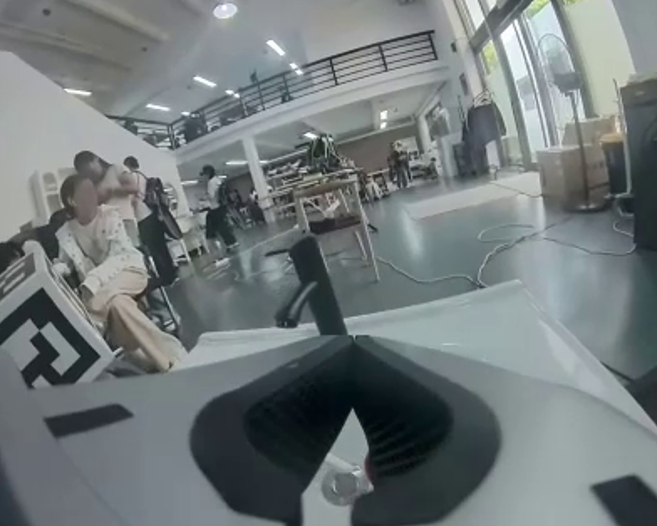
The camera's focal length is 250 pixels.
From the lens, point 215,96 is about 5.51 metres away.
In this image, the depth of the tap @ 310,288 is roughly 0.33 metres.
For point 155,79 versus point 352,46, closer to the camera is point 352,46.
In camera coordinates, point 498,282 has a depth of 1.13 metres.
The direct distance between the tap @ 310,288 and point 419,29 works out to 6.19 metres.
The range offset of point 267,91 beyond point 419,29 is 1.45 metres.
Seen from the camera, point 196,106 lies at a depth of 5.72 metres.
